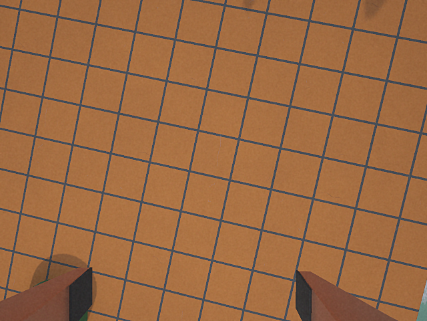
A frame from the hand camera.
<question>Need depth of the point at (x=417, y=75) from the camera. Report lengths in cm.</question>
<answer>23.5 cm</answer>
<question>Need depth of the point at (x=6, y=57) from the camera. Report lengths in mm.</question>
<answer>260 mm</answer>
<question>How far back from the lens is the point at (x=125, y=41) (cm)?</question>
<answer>25.1 cm</answer>
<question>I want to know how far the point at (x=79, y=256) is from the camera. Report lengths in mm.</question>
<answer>261 mm</answer>
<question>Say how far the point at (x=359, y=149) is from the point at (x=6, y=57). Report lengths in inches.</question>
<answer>13.3 in</answer>
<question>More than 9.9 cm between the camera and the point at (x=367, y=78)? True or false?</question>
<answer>true</answer>
